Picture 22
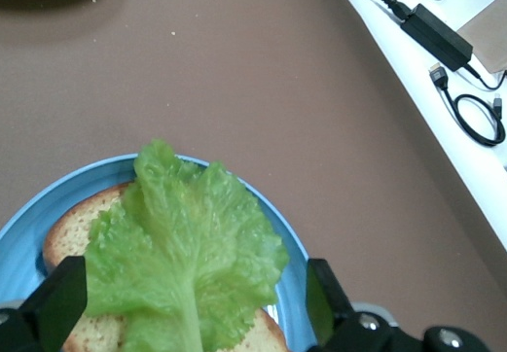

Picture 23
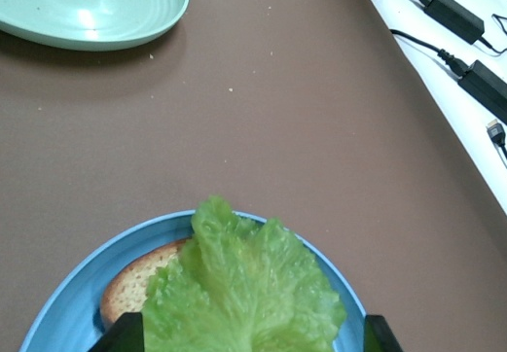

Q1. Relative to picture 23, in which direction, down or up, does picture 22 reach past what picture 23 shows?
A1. down

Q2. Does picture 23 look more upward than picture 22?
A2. yes

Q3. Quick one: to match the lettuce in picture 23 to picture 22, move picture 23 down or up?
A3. up

